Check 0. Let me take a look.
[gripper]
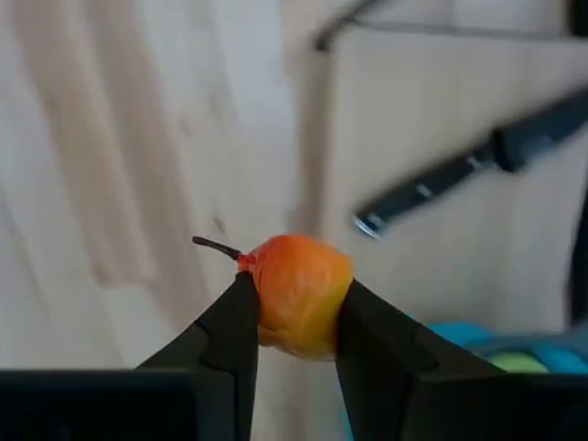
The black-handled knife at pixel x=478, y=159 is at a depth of 277 mm.
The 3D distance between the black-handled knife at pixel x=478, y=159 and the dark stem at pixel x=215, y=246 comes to 197 mm.
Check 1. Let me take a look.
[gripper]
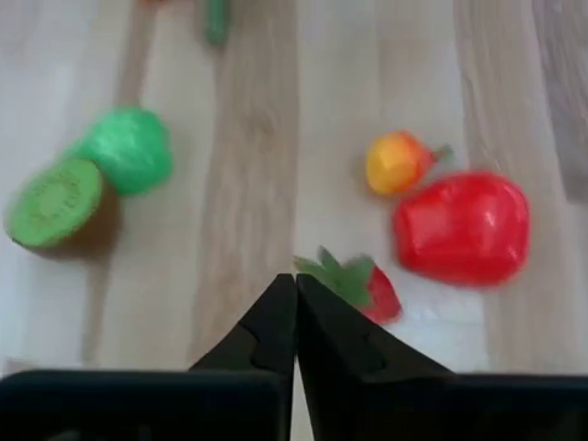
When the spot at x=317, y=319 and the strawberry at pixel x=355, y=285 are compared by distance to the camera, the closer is the spot at x=317, y=319.
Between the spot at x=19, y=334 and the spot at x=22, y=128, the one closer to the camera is the spot at x=19, y=334.
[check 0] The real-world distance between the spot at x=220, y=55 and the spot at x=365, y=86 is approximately 104 mm.
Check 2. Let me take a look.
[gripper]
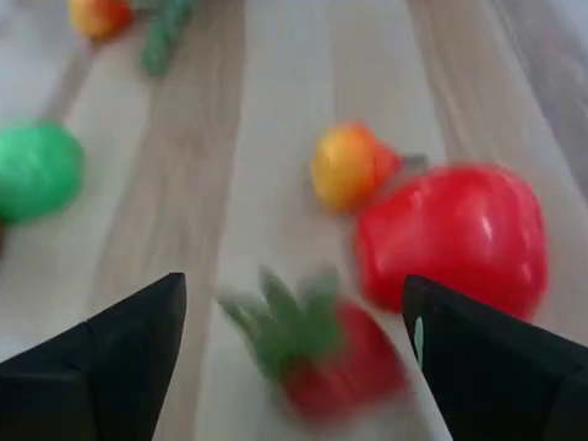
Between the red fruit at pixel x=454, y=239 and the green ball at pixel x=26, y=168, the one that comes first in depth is the red fruit.
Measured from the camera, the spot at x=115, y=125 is 188 mm away.
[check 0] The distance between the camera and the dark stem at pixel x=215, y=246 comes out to 309 mm.
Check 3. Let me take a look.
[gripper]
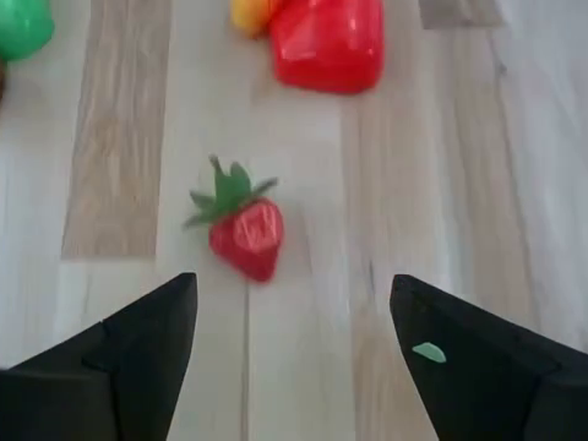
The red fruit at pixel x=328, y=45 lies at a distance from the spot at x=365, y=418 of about 160 mm.
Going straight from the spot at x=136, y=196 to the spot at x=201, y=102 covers 58 mm.
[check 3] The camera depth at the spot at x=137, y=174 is 188 mm.
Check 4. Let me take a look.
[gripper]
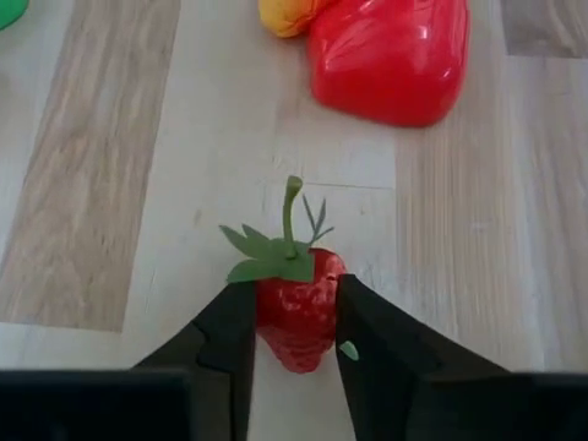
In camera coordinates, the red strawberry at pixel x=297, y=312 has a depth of 99 mm.
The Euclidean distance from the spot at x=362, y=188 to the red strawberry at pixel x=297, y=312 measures 59 mm.
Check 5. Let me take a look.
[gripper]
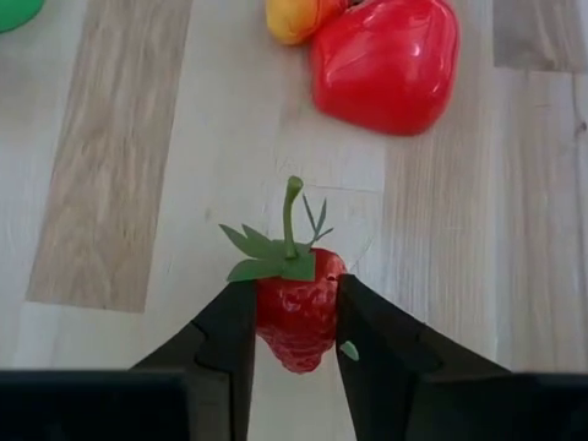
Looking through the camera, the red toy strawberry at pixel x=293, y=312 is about 100 mm away.
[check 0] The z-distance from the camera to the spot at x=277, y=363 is 345 mm.
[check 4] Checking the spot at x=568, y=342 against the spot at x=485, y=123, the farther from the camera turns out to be the spot at x=485, y=123.
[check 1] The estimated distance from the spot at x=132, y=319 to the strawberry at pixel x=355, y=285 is 107 mm.
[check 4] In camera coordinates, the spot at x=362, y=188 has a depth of 142 mm.
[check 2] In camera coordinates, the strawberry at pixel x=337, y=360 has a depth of 113 mm.
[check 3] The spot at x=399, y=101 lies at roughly 198 mm from the camera.
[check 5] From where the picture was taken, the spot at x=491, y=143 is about 168 mm away.
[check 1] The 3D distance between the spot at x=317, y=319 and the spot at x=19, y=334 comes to 176 mm.
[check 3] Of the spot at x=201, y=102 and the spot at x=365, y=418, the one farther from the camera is the spot at x=201, y=102.
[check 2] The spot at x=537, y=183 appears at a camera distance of 157 mm.
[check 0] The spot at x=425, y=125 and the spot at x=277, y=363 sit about 225 mm from each other.
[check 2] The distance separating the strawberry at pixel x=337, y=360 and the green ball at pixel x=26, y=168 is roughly 138 mm.
